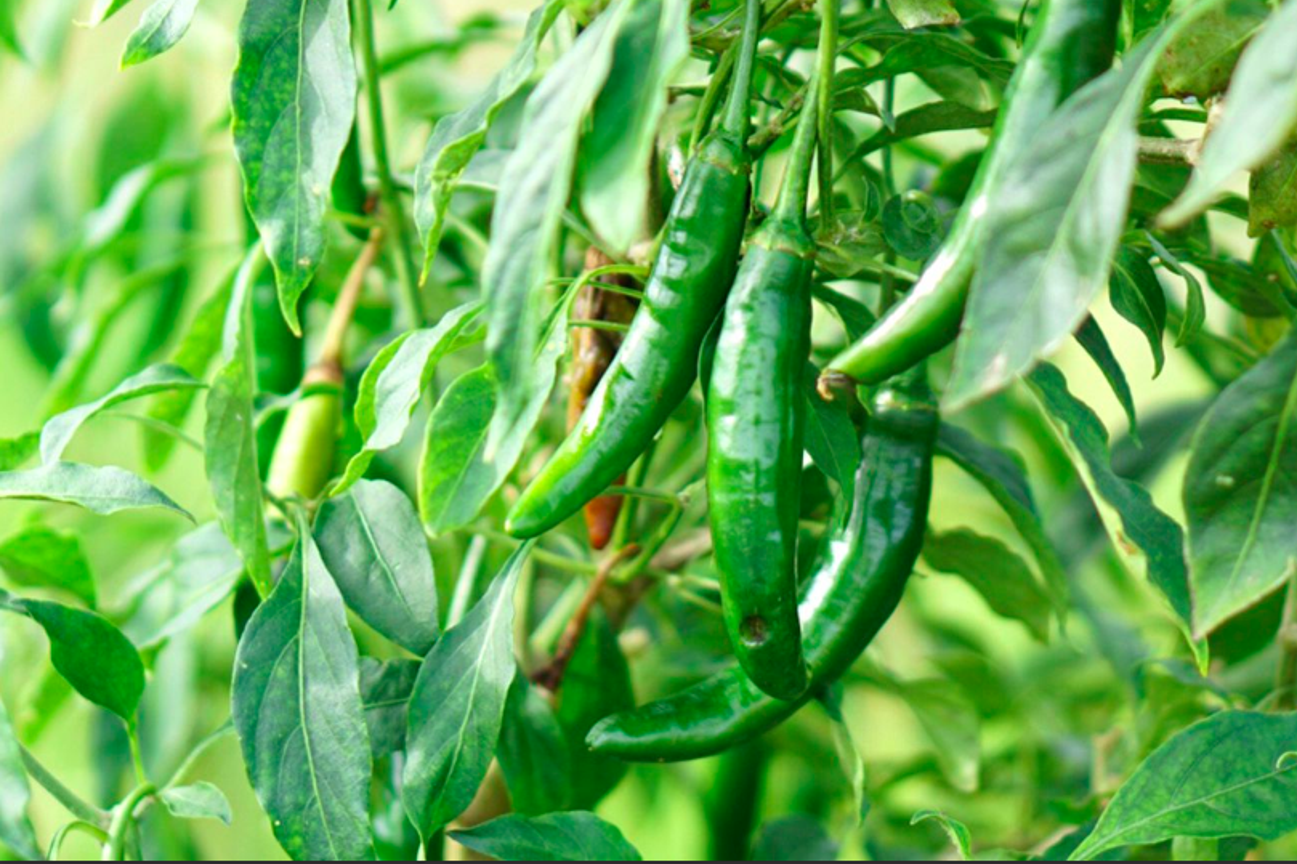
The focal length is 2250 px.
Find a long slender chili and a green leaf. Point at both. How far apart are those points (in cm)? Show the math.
Long slender chili: at (765, 432), depth ≈ 39.6 cm
Green leaf: at (294, 111), depth ≈ 45.5 cm
Gap across the image ≈ 11.4 cm
Depth gap = 45.5 − 39.6 = 5.9 cm
Total distance = √(gap across the image² + depth gap²) = √(11.4² + 5.9²) = 12.8 cm
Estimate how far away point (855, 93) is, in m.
0.47
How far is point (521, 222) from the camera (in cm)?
35.6
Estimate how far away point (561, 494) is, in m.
0.41
